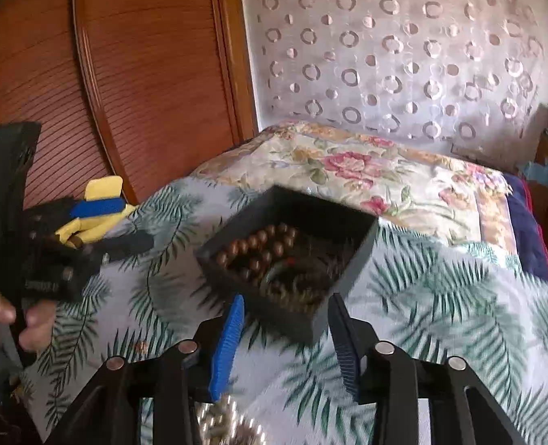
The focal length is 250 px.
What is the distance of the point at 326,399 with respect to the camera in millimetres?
152

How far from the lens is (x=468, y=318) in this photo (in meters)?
0.173

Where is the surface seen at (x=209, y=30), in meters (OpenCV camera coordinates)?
(-0.322, -0.930, 0.905)

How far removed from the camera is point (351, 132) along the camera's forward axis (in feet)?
4.098

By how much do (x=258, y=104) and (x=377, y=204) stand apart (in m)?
1.815

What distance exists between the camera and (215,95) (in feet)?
3.657

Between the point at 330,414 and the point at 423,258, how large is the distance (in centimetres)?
19.1

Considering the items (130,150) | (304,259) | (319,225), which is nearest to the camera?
(304,259)

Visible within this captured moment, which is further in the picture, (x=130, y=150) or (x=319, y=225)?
(x=130, y=150)

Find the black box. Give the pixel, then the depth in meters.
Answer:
(351, 272), 0.196 meters

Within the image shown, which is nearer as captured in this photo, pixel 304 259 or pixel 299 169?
pixel 304 259

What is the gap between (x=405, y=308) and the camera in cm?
20.0

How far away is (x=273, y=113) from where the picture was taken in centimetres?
215.0

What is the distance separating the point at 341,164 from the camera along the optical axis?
101.8cm

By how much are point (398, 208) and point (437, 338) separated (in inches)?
25.66

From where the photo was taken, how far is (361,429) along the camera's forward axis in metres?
0.127

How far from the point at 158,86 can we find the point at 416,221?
107.9cm

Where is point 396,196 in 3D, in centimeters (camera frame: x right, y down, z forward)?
(42.9, -9.5, 80.0)
